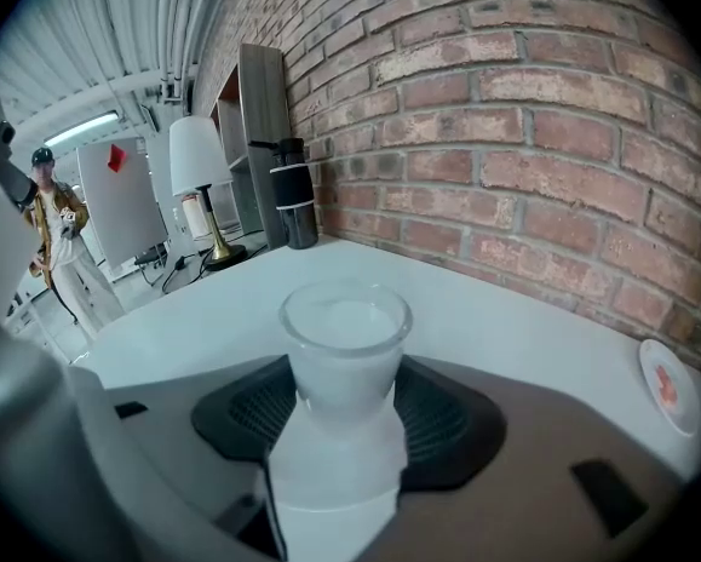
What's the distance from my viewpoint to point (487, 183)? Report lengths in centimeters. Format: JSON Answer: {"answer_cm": 20.1}
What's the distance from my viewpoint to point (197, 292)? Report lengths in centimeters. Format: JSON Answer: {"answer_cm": 29.5}
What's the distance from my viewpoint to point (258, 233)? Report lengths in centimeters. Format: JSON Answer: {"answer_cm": 65.4}
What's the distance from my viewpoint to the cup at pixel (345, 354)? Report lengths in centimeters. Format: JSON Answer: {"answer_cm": 6.2}
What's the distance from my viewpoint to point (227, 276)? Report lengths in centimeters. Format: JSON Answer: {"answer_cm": 33.9}
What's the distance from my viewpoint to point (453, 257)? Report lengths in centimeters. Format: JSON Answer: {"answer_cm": 28.7}
